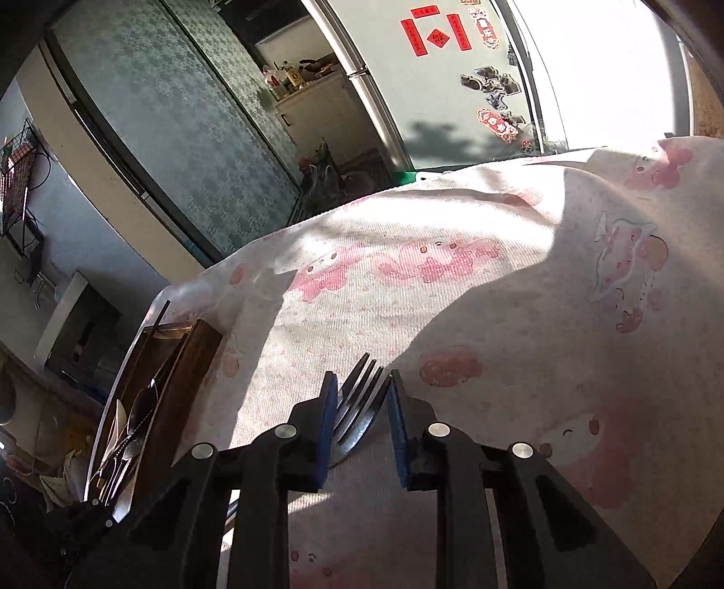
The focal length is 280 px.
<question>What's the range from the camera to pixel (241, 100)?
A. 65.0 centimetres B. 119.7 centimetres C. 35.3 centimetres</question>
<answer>B</answer>
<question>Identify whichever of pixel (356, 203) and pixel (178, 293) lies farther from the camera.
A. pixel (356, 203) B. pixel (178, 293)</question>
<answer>B</answer>
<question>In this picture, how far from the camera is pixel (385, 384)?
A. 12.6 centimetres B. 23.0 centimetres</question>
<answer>A</answer>
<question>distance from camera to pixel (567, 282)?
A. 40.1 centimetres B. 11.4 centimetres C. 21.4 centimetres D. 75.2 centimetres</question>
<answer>B</answer>
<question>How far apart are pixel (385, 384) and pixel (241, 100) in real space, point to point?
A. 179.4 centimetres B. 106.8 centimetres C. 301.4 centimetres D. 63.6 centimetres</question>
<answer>A</answer>
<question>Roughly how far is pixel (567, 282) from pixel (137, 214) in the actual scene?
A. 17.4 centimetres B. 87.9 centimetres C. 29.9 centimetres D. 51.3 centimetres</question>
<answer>B</answer>
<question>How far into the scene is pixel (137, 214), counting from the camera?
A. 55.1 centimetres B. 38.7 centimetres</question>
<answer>A</answer>
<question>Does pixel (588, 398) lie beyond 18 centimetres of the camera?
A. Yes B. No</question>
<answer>B</answer>
